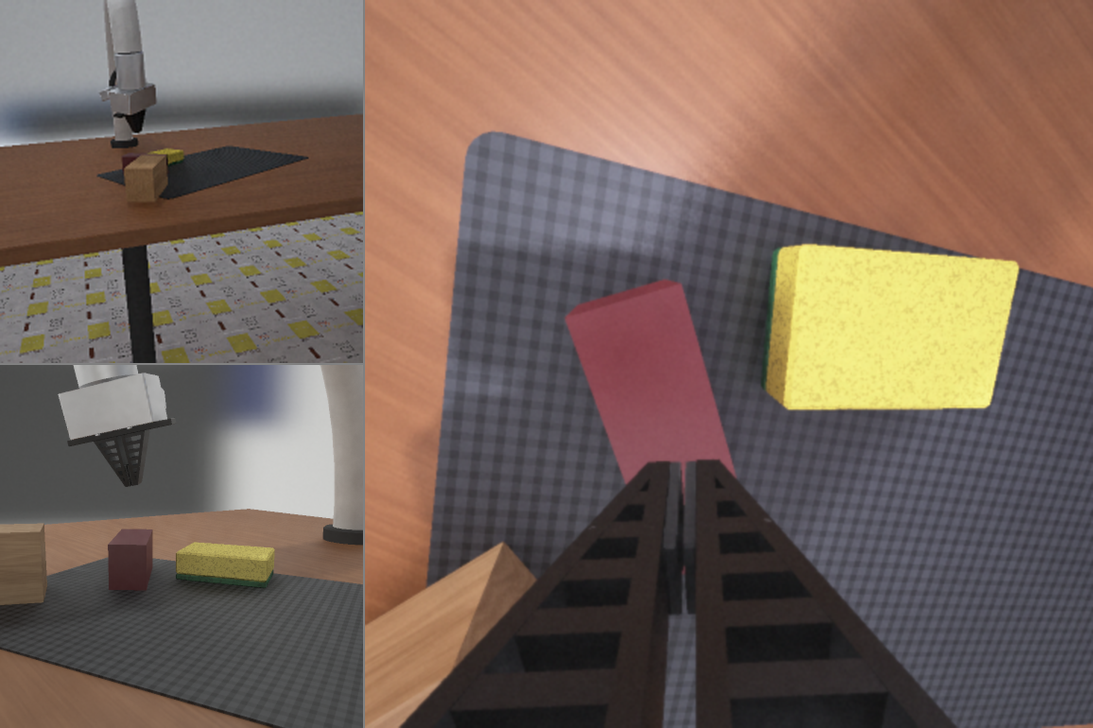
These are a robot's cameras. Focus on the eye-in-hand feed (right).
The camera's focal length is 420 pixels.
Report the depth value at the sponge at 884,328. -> 16.8 centimeters
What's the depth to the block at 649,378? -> 13.4 centimeters
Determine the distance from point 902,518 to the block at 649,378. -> 17.1 centimeters
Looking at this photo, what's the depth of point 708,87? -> 16.2 centimeters
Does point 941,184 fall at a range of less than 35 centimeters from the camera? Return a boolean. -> true
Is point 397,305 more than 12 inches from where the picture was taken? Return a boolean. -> false
